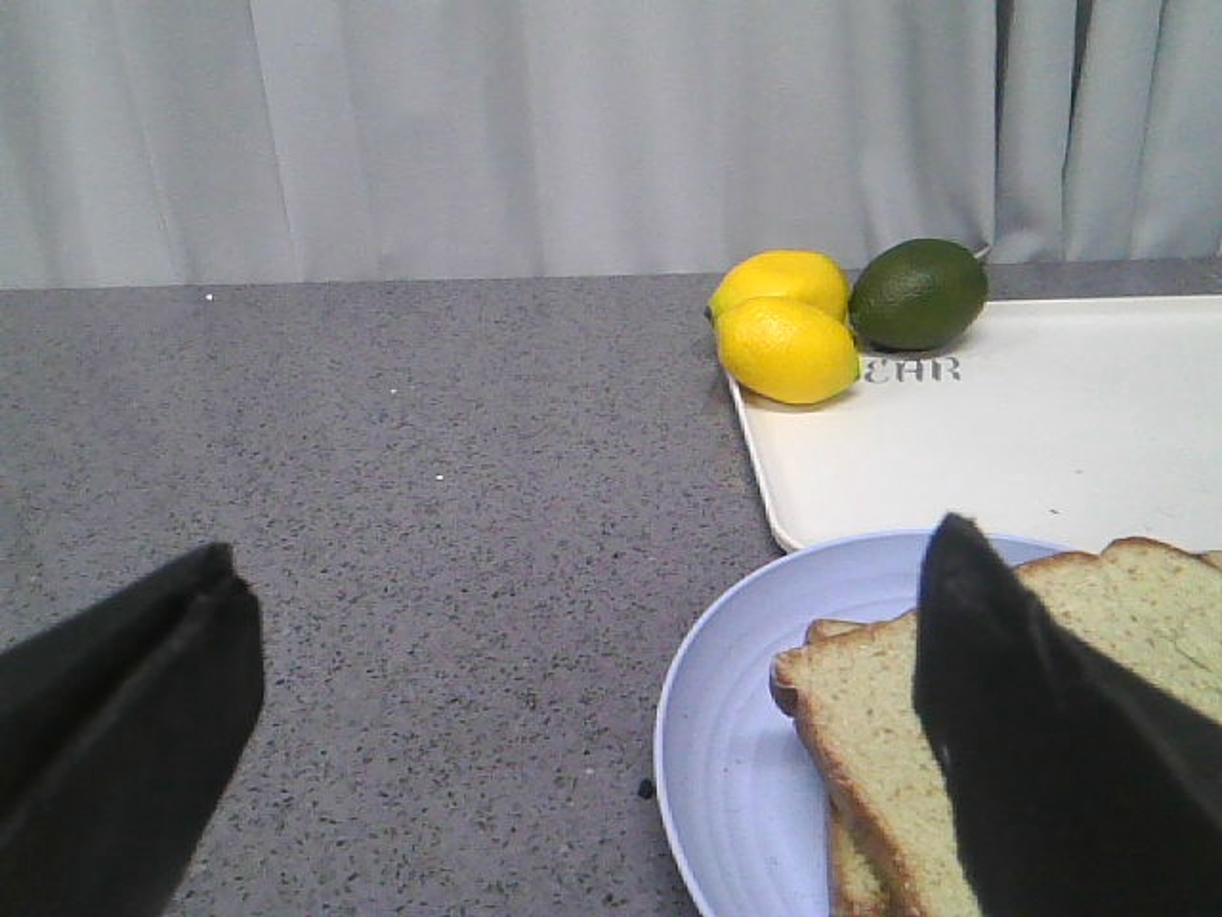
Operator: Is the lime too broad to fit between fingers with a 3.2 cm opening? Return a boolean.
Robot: true
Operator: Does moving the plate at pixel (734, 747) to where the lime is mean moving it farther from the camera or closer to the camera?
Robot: farther
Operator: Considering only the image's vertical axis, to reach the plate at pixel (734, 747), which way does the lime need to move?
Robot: down
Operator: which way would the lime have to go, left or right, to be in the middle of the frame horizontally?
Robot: left
